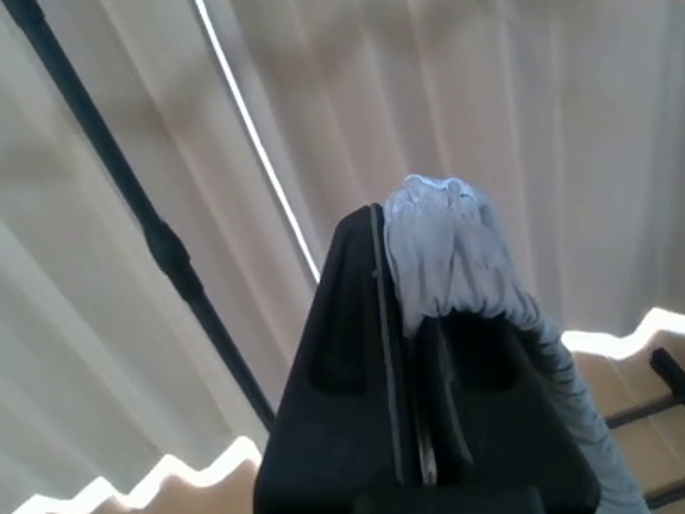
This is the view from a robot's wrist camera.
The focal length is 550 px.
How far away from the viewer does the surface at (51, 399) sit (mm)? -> 1095 mm.
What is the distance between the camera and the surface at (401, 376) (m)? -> 0.091 m.
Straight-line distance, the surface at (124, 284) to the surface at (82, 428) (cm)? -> 39.5 cm.
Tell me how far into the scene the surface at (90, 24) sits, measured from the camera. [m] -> 0.707 m.
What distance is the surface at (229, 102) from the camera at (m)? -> 0.758 m.
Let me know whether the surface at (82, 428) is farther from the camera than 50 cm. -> Yes.
